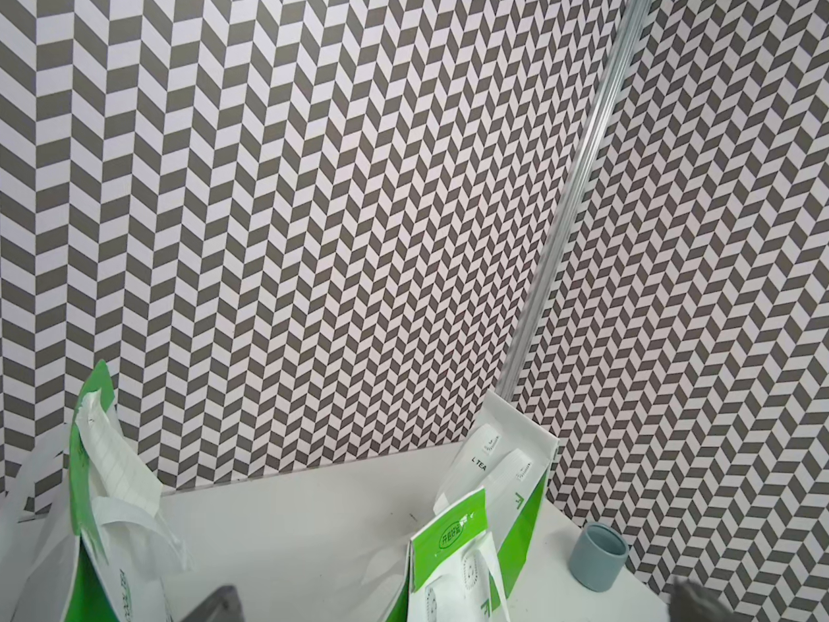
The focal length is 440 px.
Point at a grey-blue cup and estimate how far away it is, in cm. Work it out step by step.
Position in the image: (600, 552)
Edges: (584, 586), (612, 529)
Size in pixels = sqrt((612 - 584)^2 + (586 - 529)^2) = 64 px
True size: about 10.0 cm
Depth = focal length * true size / size in pixels = 440 * 10.0 / 64 = 68.8 cm
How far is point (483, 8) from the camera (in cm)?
64.2
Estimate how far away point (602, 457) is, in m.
0.87
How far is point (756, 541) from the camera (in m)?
0.69
